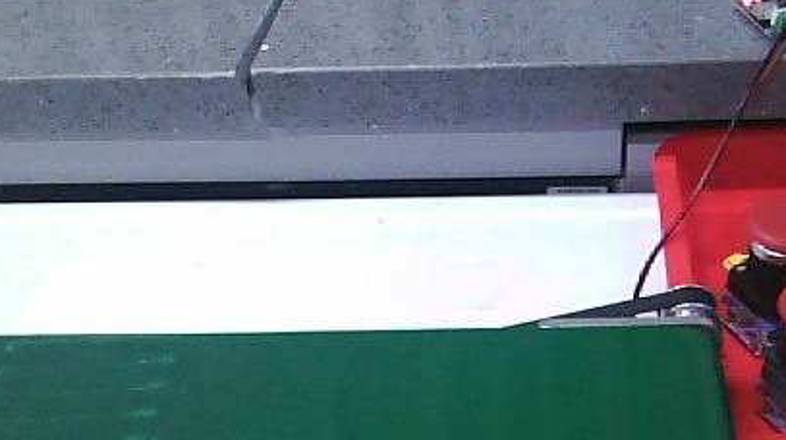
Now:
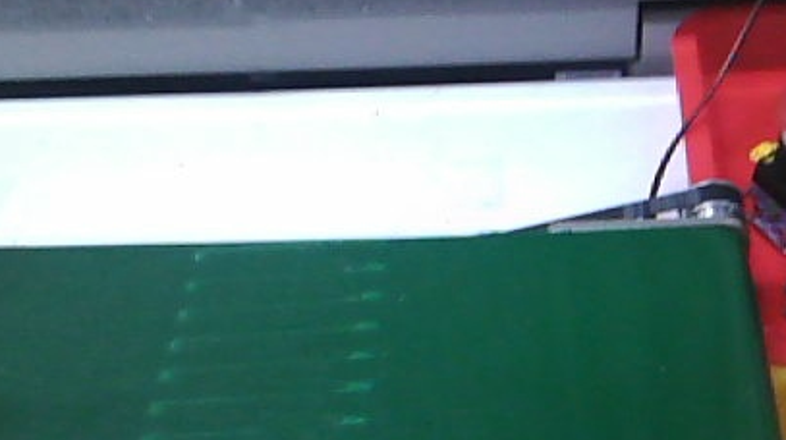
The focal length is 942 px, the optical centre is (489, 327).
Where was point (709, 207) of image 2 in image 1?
[685, 308]
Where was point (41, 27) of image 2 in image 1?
[74, 135]
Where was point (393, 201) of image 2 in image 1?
[393, 299]
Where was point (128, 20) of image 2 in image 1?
[155, 130]
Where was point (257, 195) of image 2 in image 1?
[267, 291]
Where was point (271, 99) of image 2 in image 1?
[283, 204]
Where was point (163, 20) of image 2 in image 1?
[187, 131]
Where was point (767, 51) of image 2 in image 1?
[741, 171]
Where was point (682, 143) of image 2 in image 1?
[662, 252]
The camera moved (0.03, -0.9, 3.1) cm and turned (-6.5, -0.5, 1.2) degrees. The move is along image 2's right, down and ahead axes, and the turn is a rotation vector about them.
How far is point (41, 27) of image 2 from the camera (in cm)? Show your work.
Match in image 1: (74, 135)
Lens distortion: small
Corrected for the turn = (74, 135) rotated by (6.5, 0.5, -1.2) degrees = (66, 31)
Disparity in x = 66 − 41 = 25 px
Pixels from centre = 66 − 489 = -423 px
Depth = (focal length × move right − pixels from centre × move ahead) ÷ disparity = (942 × 0.03 − (-423) × 3.1) ÷ 25 = (28.26 − (-1311.3)) ÷ 25 = 1339.56 ÷ 25 = 53.6 cm
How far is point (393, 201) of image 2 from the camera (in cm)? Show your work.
Match in image 1: (393, 299)
Lens distortion: small
Corrected for the turn = (393, 299) rotated by (6.5, 0.5, -1.2) degrees = (399, 193)
Disparity in y = 193 − 201 = -8 px, too small to triangulate
Estimated depth ≈ 50.4 cm
